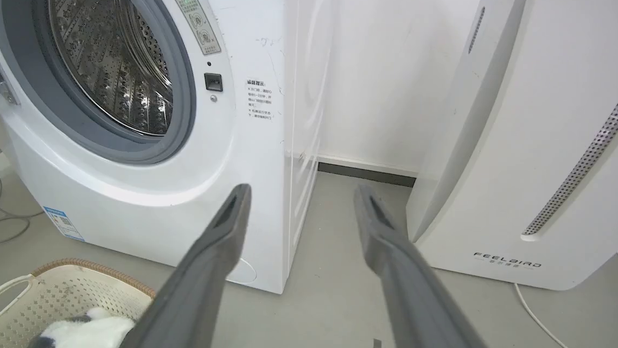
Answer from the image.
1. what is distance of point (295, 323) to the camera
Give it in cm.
Approx. 57.0 cm
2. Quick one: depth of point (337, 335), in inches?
Approx. 21.9 in
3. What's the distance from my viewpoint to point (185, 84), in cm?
Approx. 34.8 cm
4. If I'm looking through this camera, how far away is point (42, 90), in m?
Approx. 0.427 m
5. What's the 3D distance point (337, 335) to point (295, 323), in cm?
Approx. 9.0 cm
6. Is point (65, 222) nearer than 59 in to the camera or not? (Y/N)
Y
